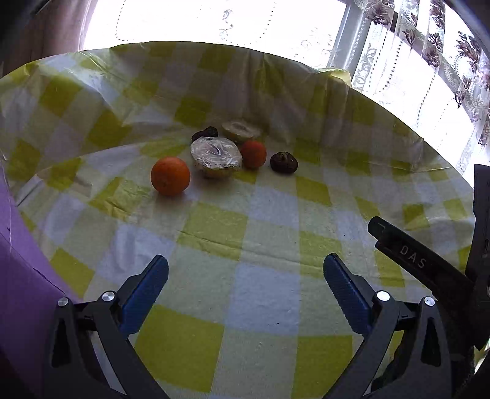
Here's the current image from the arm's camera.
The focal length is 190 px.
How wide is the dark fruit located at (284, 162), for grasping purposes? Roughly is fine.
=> 0.04 metres
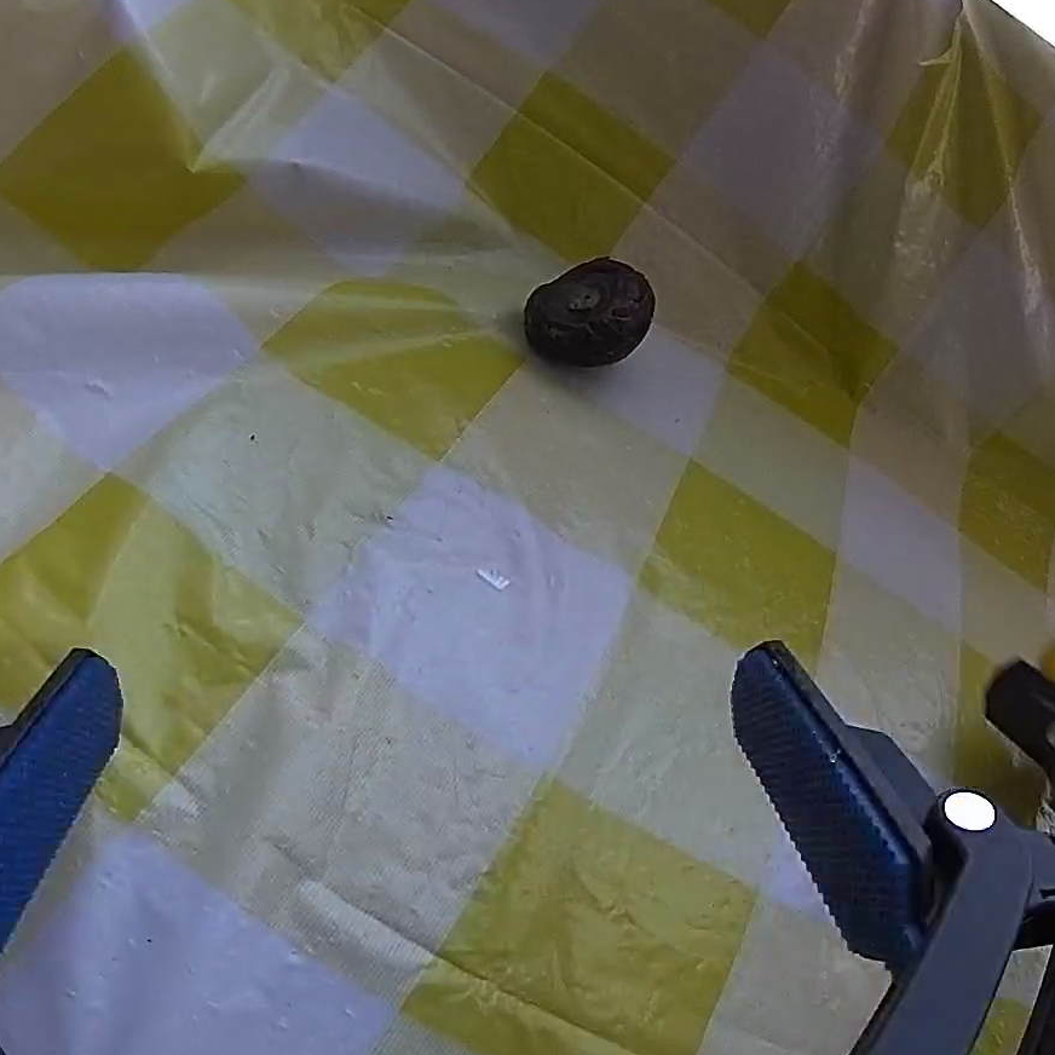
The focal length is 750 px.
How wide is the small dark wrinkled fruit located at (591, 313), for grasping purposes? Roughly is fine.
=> 0.04 metres
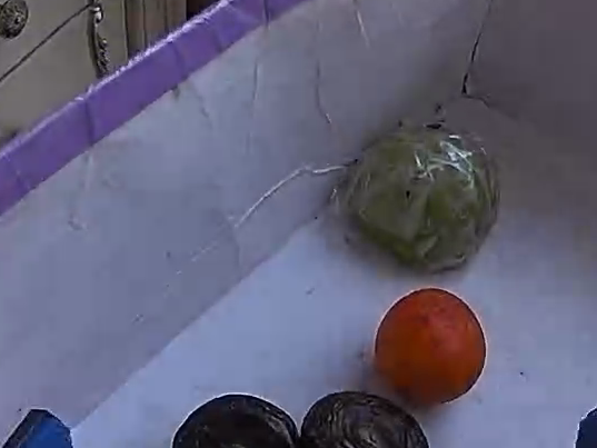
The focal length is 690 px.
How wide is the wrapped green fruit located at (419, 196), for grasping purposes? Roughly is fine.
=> 0.06 metres
